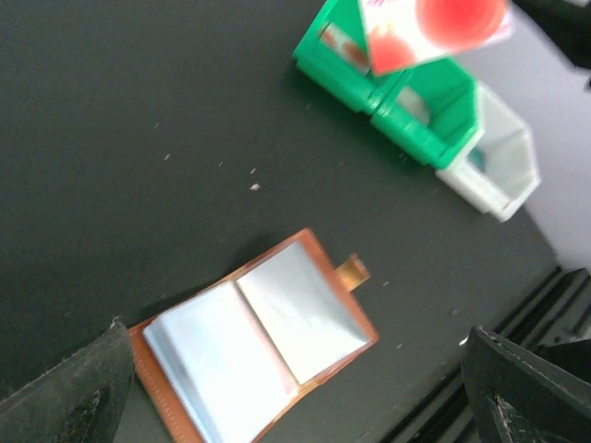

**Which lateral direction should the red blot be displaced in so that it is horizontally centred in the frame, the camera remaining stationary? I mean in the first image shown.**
left

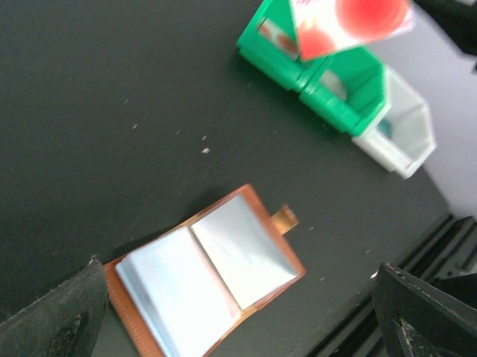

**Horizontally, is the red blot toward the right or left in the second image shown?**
right

